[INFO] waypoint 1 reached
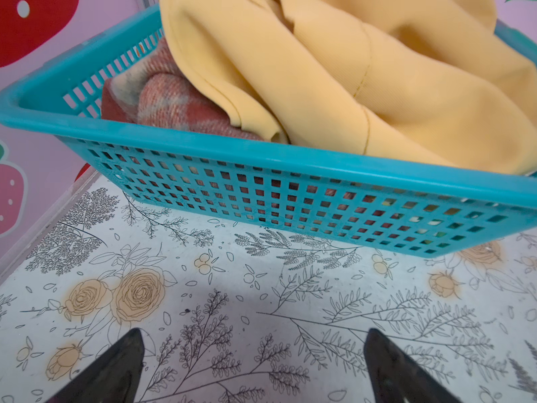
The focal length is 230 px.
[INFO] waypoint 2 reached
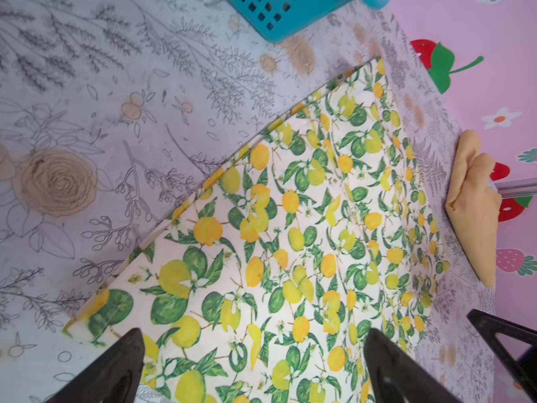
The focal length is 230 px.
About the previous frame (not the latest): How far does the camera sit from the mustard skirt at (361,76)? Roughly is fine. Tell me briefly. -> Roughly 5 inches from the viewpoint.
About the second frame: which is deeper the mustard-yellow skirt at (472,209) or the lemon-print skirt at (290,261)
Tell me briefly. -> The mustard-yellow skirt is further away.
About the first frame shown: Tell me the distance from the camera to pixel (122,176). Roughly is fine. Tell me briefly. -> I'd estimate 7 inches.
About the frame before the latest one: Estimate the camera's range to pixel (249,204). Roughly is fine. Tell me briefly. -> Pixel (249,204) sits about 6 inches away.
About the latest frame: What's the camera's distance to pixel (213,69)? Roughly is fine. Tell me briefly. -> Estimated at 8 inches.
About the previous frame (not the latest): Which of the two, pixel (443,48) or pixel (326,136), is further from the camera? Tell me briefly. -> Probably pixel (443,48).
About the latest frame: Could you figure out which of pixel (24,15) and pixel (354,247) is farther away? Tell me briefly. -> Pixel (354,247).
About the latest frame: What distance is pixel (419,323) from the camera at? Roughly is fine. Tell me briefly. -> Roughly 14 inches.
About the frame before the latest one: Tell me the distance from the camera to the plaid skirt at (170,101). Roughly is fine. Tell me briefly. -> Somewhere near 5 inches.
